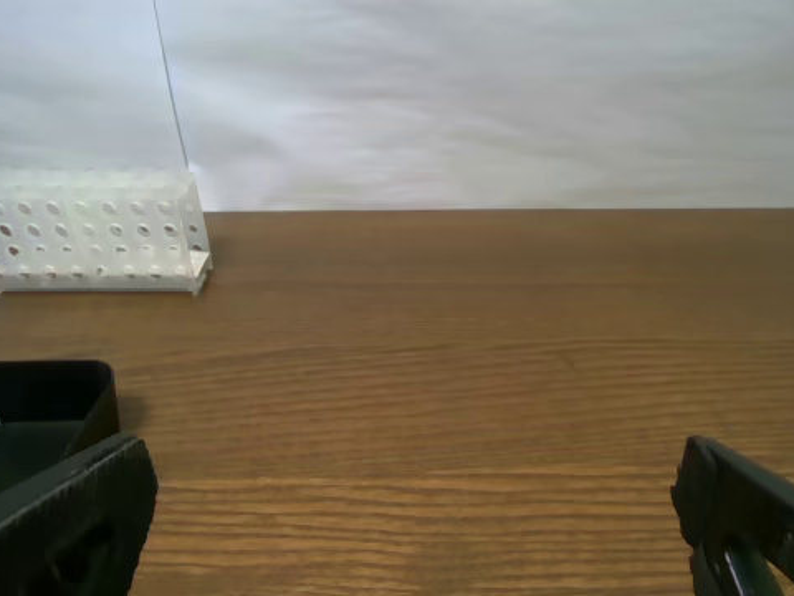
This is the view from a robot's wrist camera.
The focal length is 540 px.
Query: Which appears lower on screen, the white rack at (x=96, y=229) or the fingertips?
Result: the fingertips
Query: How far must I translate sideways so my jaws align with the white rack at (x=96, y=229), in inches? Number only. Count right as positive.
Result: -10.7
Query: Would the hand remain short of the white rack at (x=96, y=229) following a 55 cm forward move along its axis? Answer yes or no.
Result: no
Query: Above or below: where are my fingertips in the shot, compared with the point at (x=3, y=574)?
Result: above
